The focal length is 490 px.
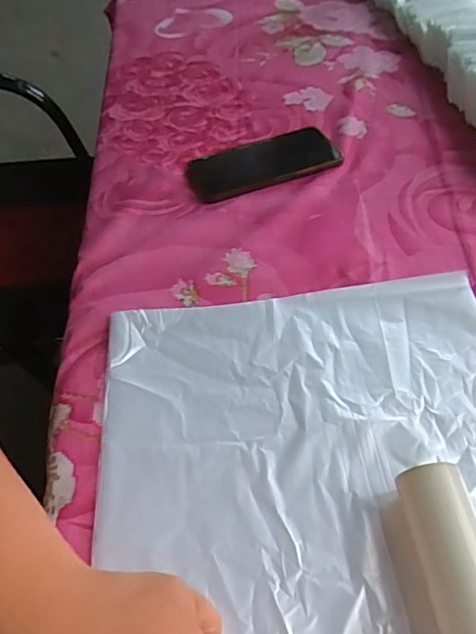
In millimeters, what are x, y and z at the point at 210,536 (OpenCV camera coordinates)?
(-18, 140, 315)

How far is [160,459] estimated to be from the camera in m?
0.35

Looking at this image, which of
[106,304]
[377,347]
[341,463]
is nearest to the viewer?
[341,463]

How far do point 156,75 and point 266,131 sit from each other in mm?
201

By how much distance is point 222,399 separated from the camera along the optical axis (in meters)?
0.38

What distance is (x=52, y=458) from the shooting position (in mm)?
364

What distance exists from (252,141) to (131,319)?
0.28 m

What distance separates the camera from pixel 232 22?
72.4 cm

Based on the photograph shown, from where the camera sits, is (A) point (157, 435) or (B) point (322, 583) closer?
(B) point (322, 583)

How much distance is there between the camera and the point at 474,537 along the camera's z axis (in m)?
0.27

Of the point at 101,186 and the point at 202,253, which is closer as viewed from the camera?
the point at 202,253

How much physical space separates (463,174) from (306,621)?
447 mm

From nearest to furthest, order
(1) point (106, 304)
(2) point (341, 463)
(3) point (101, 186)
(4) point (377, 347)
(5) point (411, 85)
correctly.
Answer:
1. (2) point (341, 463)
2. (4) point (377, 347)
3. (1) point (106, 304)
4. (3) point (101, 186)
5. (5) point (411, 85)

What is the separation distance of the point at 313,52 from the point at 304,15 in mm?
96

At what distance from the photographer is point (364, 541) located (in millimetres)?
306

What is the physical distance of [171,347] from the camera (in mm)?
410

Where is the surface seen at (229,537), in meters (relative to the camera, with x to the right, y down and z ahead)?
(-0.006, 0.141, 0.314)

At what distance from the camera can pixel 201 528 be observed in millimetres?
318

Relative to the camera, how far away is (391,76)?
642 millimetres

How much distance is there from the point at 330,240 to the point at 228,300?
12.1 cm

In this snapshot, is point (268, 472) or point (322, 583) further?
point (268, 472)

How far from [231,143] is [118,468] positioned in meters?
0.40

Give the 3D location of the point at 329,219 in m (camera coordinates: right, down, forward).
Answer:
(0.091, -0.098, 0.493)
